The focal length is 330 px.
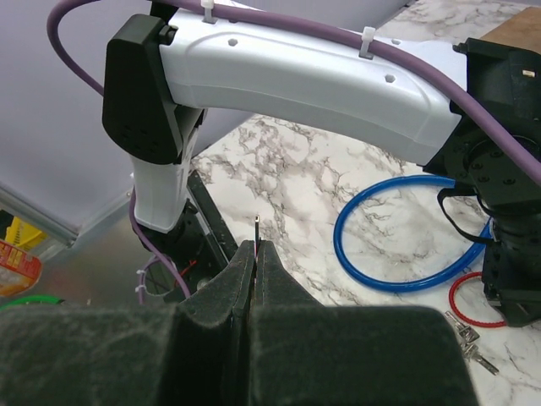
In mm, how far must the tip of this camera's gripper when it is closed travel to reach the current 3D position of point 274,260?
34

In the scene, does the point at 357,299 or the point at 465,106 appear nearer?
the point at 465,106

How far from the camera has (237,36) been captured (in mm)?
197

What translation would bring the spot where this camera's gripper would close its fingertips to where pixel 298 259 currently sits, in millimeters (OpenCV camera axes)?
(46, 63, 356)

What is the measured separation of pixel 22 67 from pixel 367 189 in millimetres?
613

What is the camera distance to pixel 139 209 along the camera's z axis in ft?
1.440

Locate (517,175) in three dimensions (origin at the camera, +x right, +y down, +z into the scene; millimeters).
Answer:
(144, -17, 192)

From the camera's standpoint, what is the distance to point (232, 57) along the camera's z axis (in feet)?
0.639

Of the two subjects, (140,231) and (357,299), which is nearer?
(357,299)

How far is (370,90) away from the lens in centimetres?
18.5

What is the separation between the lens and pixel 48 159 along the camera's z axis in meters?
0.665

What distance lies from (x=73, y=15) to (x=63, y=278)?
1.662ft

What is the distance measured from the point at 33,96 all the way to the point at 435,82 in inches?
26.67

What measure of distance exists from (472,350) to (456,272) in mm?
86

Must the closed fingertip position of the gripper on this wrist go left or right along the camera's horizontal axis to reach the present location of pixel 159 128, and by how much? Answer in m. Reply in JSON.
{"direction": "left", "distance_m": 0.079}

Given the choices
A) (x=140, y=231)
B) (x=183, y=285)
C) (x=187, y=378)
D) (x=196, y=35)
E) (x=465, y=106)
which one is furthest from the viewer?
(x=183, y=285)

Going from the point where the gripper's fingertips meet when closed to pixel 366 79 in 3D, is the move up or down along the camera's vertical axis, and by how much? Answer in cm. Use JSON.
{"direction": "up", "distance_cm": 8.9}

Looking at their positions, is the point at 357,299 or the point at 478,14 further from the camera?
the point at 478,14

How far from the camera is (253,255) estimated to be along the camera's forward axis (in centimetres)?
12.3

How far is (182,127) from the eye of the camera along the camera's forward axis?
268mm

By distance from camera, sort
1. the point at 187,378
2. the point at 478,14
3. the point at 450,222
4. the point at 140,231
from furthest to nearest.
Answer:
the point at 478,14 → the point at 140,231 → the point at 450,222 → the point at 187,378

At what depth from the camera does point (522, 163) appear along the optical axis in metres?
0.171

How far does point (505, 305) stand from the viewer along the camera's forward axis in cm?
32.8

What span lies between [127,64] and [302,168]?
43.6 centimetres

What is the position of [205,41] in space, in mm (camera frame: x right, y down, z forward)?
(-40, -97, 196)

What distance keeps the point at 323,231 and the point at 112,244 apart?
0.457 m

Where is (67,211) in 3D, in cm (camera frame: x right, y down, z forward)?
(-46.8, 1.4, 74.8)
